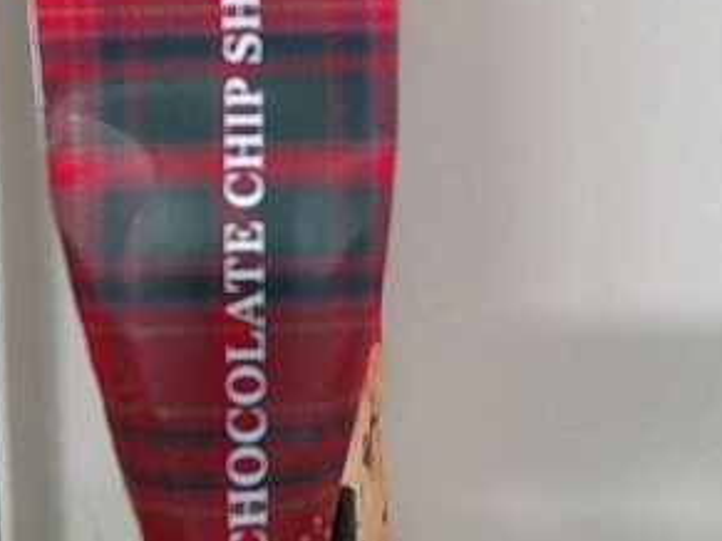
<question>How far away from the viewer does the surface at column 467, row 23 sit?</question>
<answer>About 7.6 inches.</answer>
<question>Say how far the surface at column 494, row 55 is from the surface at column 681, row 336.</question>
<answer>About 2.8 inches, straight-line.</answer>
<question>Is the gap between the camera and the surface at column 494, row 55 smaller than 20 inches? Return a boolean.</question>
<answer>true</answer>
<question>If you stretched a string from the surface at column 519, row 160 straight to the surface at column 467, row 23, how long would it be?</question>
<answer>It comes to 1.2 inches.</answer>
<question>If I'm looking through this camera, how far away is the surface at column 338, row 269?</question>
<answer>4.2 inches.</answer>
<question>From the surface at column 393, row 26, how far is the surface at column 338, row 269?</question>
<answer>Straight line: 1.1 inches.</answer>
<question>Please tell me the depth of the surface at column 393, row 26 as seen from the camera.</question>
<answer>About 4.1 inches.</answer>
